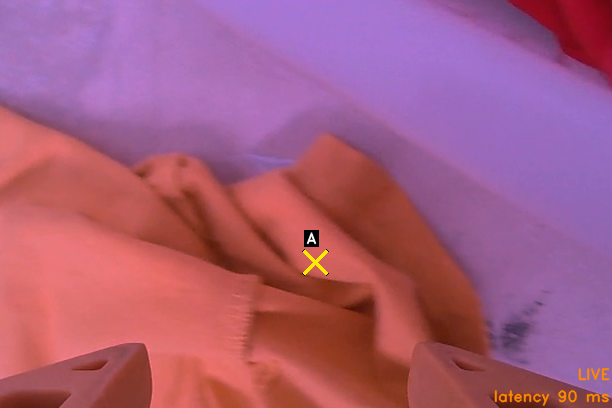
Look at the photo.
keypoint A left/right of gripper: Right
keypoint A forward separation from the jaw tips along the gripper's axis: 50 mm
